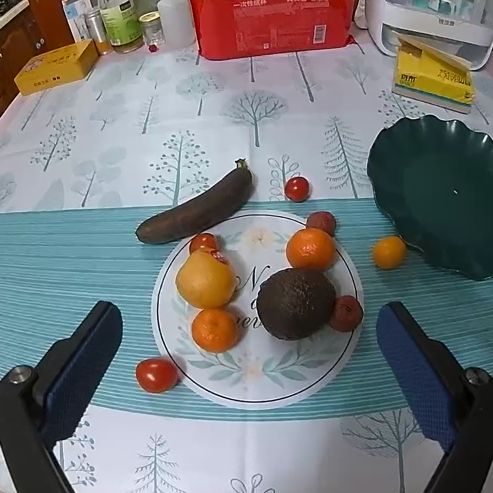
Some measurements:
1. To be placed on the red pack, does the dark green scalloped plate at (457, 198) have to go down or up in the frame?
up
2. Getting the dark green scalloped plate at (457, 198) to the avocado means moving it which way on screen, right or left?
left
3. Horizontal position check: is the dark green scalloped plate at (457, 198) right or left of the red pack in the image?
right
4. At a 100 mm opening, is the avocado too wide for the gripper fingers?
no
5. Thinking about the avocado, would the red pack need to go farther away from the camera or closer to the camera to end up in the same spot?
closer
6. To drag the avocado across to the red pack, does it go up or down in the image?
up
